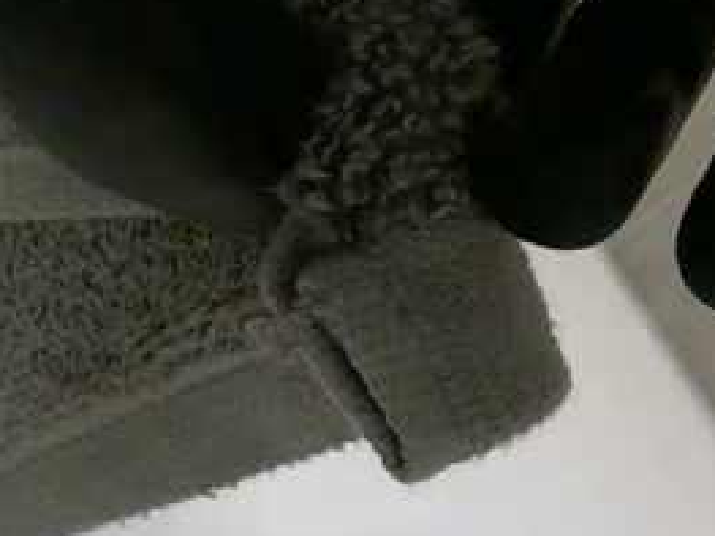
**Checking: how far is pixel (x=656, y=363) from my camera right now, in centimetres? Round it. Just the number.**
73

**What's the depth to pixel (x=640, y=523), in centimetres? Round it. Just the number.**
58

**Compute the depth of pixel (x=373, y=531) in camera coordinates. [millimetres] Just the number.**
446

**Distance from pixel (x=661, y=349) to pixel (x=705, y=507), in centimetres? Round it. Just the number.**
14

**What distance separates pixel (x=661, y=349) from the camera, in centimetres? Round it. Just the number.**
75

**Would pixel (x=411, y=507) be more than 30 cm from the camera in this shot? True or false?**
true

